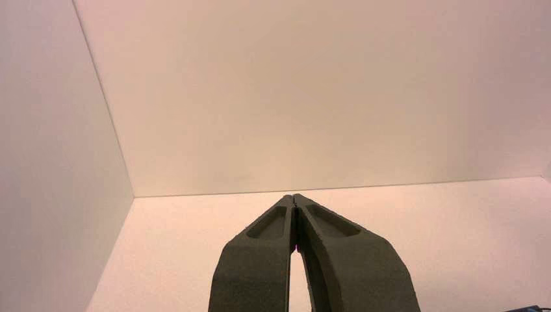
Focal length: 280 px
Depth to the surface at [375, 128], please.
0.645m

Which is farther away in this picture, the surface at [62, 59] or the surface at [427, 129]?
the surface at [427, 129]

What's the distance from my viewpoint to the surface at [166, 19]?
0.480m

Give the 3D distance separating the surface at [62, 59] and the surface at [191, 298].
0.442m

